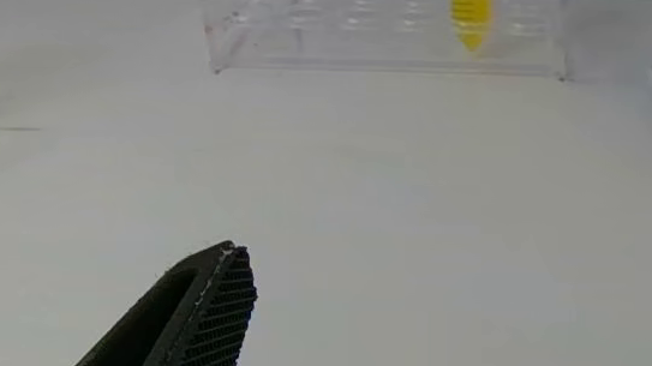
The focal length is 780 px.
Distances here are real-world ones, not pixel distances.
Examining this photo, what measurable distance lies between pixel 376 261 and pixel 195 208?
0.337ft

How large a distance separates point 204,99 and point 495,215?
0.713ft

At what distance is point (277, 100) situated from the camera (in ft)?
1.680

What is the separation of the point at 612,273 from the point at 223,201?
196 millimetres

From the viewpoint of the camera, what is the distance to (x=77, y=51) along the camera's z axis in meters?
0.602

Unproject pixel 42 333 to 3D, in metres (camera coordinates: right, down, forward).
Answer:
(-0.112, 0.062, 0.337)

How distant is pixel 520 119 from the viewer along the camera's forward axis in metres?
0.468

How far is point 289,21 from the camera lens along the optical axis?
0.564 meters

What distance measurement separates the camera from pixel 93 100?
0.529 meters

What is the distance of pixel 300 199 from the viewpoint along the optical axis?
408mm

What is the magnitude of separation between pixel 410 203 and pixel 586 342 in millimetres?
128

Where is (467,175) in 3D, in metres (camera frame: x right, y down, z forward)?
(0.075, -0.004, 0.414)

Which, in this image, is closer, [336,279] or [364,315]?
[364,315]

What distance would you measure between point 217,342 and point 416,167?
319 millimetres

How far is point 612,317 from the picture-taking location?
30.8cm

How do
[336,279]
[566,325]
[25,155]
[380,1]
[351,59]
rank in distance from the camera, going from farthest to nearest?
[380,1] → [351,59] → [25,155] → [336,279] → [566,325]

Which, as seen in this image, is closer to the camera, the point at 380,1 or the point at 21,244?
the point at 21,244

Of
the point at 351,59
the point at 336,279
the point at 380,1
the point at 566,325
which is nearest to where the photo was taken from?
the point at 566,325

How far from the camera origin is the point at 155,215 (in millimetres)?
406

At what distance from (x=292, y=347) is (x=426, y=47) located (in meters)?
0.284

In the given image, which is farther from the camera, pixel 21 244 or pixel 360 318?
pixel 21 244

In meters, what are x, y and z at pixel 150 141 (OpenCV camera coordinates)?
(-0.095, -0.022, 0.475)

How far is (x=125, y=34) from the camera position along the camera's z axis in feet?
2.053
